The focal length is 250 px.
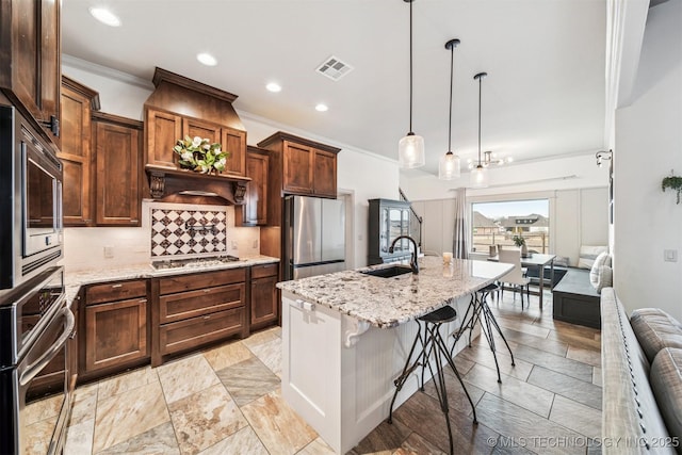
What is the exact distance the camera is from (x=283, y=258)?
3.28m

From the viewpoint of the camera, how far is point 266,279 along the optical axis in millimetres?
3156

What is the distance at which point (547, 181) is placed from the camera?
5.68 metres

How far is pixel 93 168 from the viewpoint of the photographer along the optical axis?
2.29 meters

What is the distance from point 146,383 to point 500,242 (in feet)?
24.1

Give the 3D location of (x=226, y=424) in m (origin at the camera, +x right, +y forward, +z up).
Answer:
(-0.78, 1.71, -1.35)

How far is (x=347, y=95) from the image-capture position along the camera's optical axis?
3.12 meters

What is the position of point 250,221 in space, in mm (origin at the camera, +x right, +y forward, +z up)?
(-1204, 3348, 85)

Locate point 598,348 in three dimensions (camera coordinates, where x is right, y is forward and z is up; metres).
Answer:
(2.78, 2.71, -1.31)

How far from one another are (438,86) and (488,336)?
2761 mm

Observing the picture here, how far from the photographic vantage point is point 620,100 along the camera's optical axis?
2219 millimetres

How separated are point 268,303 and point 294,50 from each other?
9.14ft

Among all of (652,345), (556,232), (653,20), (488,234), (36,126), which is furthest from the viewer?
(488,234)

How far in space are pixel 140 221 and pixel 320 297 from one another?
227 centimetres

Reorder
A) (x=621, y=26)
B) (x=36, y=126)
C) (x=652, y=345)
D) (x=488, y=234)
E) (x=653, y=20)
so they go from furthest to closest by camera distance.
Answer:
(x=488, y=234) → (x=653, y=20) → (x=621, y=26) → (x=652, y=345) → (x=36, y=126)

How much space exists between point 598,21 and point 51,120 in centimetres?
369

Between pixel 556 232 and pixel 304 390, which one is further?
pixel 556 232

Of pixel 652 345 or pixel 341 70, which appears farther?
pixel 341 70

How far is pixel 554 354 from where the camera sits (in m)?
2.61

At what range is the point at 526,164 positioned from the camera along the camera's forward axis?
5930 mm

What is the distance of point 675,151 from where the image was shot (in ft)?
7.02

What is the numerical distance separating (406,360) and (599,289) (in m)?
2.90
